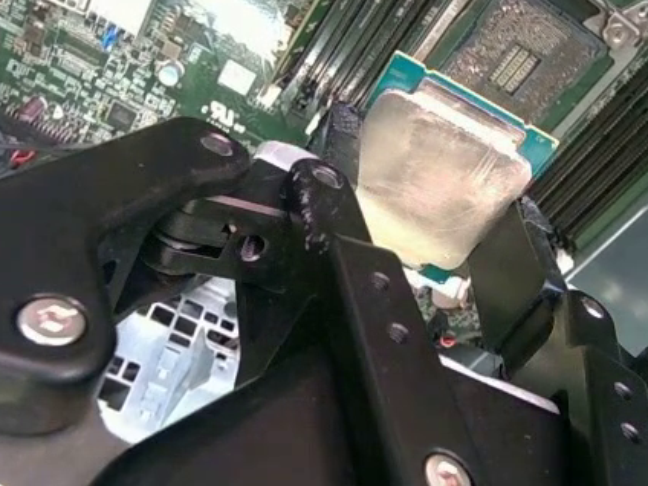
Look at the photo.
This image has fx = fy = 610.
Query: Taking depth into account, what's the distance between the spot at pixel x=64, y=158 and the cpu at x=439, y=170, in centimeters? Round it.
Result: 8 cm
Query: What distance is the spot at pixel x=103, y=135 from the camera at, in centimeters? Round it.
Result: 29 cm
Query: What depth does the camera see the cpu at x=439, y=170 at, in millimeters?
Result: 141 mm
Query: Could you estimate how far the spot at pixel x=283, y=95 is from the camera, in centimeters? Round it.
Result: 26 cm
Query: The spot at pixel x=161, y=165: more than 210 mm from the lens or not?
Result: no
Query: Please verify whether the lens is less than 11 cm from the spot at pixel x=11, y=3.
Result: no
